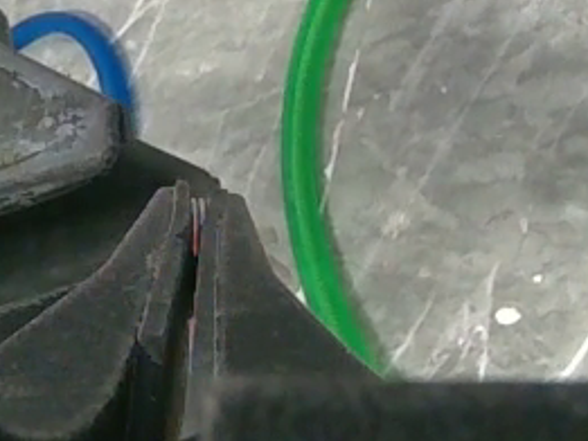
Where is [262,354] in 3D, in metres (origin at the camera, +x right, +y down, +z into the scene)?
(-0.003, 0.011, 0.086)

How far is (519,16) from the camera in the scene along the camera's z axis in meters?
0.328

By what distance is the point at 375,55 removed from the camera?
1.208ft

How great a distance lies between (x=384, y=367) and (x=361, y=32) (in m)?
0.126

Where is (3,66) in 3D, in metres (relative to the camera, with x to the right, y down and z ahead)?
(-0.050, -0.027, 0.164)

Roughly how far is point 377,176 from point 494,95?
5.3 centimetres

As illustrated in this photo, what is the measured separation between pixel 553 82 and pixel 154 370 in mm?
259

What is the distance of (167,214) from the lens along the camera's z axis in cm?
13.0

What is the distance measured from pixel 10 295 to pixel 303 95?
0.202m

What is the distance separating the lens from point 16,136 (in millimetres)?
159

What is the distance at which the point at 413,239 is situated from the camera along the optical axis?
34.3 centimetres

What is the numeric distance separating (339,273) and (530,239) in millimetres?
76

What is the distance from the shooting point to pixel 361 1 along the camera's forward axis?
0.377 m

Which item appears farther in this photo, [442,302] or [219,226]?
[442,302]

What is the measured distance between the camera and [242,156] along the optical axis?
1.330ft

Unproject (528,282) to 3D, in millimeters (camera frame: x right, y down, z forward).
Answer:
(72, 18, 312)

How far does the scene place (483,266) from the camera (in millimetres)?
323

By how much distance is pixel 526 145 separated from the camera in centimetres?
31.9
